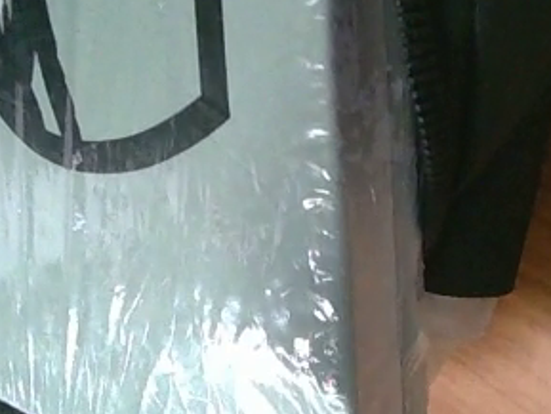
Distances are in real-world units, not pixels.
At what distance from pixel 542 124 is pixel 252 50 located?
42 millimetres

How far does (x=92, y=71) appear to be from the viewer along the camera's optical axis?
127 mm

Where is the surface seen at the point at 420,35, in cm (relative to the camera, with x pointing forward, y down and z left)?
(8.5, -2.0, -1.7)

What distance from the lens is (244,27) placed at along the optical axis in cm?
9.6

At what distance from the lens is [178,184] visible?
113mm

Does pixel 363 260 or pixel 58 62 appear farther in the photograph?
pixel 58 62

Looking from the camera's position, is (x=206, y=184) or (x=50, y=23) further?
(x=50, y=23)

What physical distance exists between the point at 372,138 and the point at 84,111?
6.0cm

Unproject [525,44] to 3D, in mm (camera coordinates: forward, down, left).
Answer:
(85, -19, -29)

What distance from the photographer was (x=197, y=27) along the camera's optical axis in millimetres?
104

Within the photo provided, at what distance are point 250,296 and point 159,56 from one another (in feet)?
0.12

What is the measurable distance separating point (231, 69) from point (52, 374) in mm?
84

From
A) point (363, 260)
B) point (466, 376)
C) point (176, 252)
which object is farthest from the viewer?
point (466, 376)

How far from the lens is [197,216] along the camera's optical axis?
11.1 cm

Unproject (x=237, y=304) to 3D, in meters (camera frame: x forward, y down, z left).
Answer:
(0.107, 0.014, 0.005)

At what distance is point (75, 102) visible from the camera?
0.13 metres

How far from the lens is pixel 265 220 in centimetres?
10.0

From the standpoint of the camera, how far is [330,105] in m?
0.09

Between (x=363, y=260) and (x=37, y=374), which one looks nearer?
(x=363, y=260)

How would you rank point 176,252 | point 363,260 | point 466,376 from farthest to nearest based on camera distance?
point 466,376 → point 176,252 → point 363,260

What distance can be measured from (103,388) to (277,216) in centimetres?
6.1

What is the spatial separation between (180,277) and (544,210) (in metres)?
0.06

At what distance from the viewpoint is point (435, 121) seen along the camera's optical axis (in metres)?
0.09
